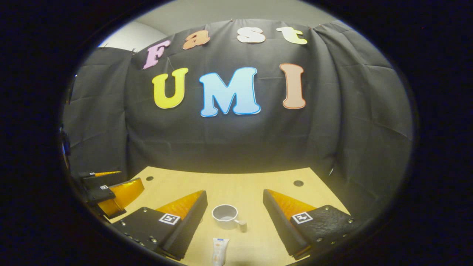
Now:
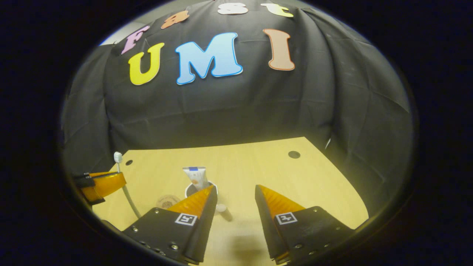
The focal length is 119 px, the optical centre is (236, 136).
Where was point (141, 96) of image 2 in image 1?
[165, 119]
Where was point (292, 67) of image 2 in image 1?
[303, 104]
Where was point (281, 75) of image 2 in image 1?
[293, 113]
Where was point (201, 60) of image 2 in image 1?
[224, 96]
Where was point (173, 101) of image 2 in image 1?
[197, 131]
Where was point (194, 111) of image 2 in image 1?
[215, 142]
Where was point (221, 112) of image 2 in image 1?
[239, 145]
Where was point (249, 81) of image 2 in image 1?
[265, 120]
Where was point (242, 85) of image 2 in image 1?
[259, 123]
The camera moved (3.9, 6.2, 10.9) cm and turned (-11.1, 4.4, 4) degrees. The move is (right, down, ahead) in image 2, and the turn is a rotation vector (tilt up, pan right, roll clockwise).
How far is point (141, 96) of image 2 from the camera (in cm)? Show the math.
Match in image 1: (165, 119)
Lens distortion: too large to triangulate
Estimated depth ≈ 51.5 cm
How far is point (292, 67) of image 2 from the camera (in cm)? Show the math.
Match in image 1: (303, 104)
Lens distortion: too large to triangulate
Estimated depth ≈ 48.6 cm
